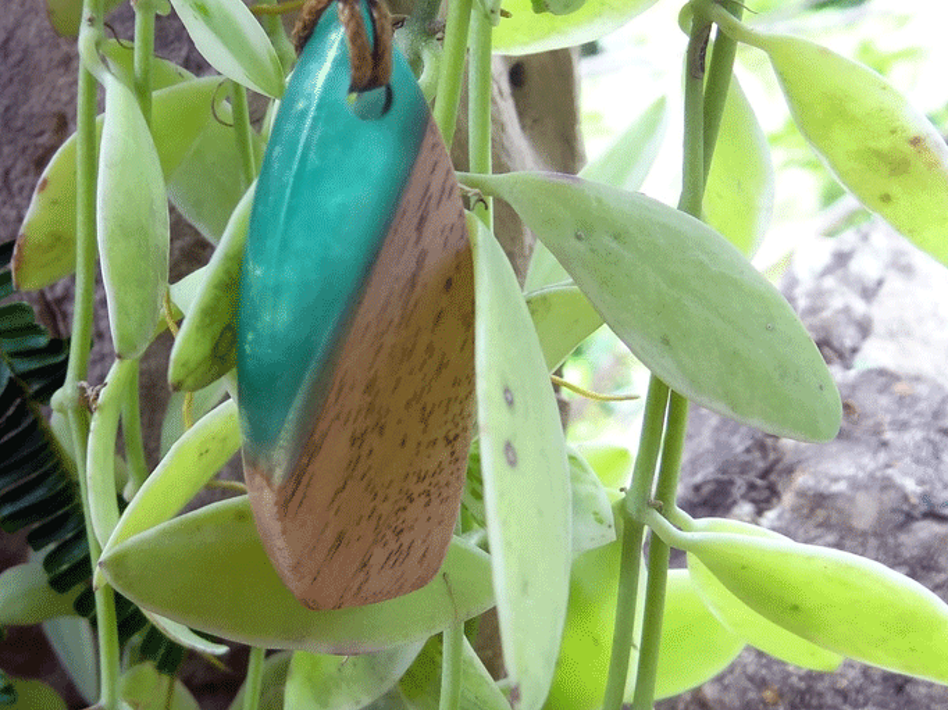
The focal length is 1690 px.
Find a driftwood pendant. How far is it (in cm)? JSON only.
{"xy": [355, 335], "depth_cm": 13.2}
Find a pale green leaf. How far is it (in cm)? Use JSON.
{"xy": [519, 478], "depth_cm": 12.4}
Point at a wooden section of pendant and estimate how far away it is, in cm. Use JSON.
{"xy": [387, 417], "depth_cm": 13.5}
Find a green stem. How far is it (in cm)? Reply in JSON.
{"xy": [692, 191], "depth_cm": 15.5}
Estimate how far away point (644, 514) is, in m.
0.160
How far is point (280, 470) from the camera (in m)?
0.134
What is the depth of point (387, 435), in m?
0.135
